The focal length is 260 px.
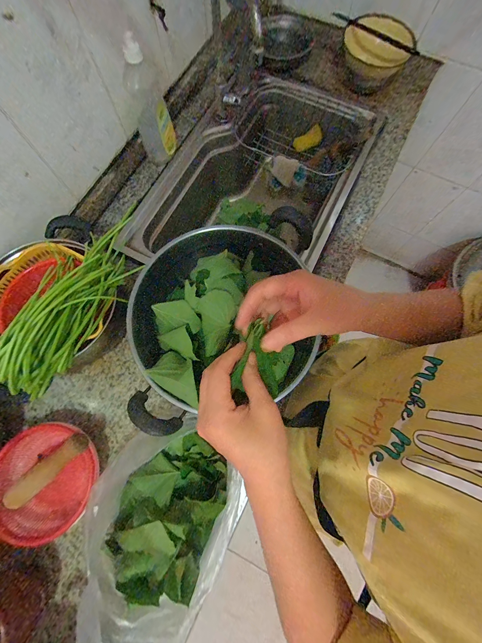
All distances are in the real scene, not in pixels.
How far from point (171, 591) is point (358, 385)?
1.364 feet

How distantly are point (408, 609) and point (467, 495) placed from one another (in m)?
0.088

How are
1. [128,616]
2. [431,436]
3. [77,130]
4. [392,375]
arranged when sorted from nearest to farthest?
[431,436] → [392,375] → [128,616] → [77,130]

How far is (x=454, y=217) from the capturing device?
1.125 meters

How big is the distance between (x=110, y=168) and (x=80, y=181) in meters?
0.104

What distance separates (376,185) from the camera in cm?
66.3

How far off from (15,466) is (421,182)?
151.4cm

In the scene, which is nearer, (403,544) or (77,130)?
(403,544)

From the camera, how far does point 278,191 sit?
2.830 feet

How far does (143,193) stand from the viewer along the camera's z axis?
69.5 centimetres

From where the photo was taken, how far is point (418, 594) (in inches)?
6.46

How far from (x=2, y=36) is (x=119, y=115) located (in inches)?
10.06

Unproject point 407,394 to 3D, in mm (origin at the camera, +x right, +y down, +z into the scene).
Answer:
(160, 71, 246)

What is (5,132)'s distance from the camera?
415mm

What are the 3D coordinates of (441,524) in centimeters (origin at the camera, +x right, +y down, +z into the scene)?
(12.9, 13.1, 16.5)

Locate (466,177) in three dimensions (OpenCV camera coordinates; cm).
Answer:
(82.4, -52.7, 93.5)

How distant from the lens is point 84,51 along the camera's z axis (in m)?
0.475

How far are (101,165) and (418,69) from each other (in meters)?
0.906

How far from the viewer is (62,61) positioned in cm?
44.4

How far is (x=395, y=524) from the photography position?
192 mm

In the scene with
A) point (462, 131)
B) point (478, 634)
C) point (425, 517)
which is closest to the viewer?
point (478, 634)

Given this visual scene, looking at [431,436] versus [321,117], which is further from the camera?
[321,117]
